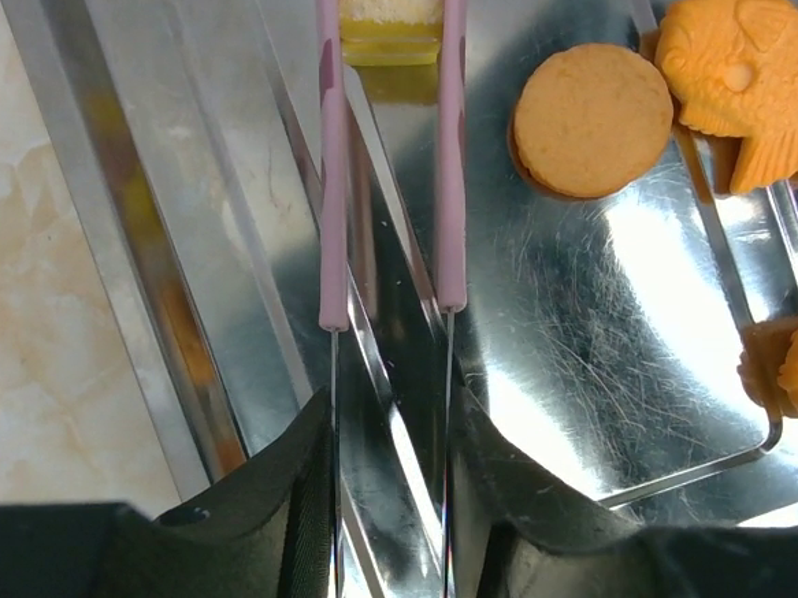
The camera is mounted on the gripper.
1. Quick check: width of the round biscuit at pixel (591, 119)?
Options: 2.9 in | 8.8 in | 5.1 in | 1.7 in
1.7 in
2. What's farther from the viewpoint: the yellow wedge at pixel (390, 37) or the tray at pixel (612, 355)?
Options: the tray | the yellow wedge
the tray
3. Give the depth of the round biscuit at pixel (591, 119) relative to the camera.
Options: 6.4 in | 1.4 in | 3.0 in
6.4 in
